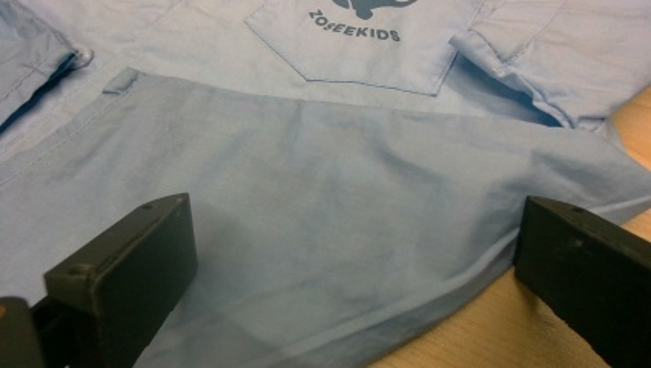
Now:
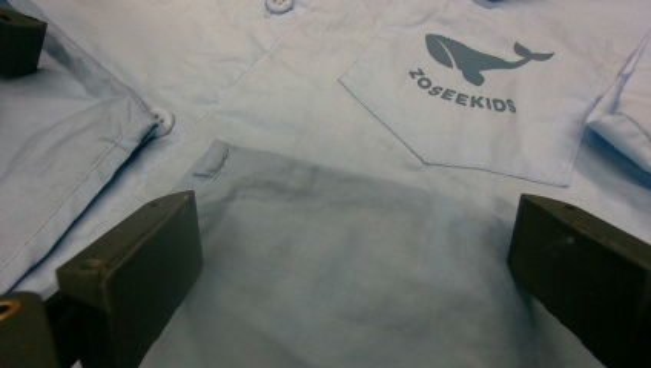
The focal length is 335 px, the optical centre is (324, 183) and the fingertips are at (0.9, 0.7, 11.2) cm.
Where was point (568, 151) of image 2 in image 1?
[440, 69]
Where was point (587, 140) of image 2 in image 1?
[458, 62]
